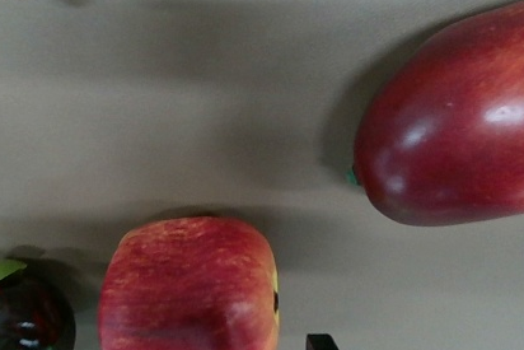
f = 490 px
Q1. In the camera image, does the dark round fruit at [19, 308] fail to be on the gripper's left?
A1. No

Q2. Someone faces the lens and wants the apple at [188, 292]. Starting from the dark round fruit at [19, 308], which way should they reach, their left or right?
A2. Left

